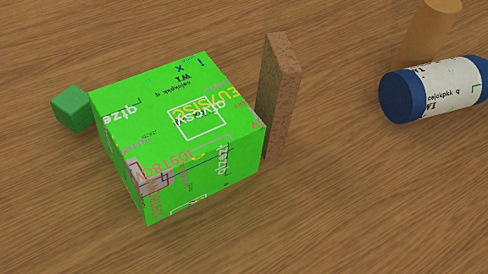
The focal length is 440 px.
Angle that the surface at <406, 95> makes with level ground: 90 deg
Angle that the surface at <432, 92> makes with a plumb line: 48 deg
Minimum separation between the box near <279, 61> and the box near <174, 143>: 1.1 cm
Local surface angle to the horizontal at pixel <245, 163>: 90 deg
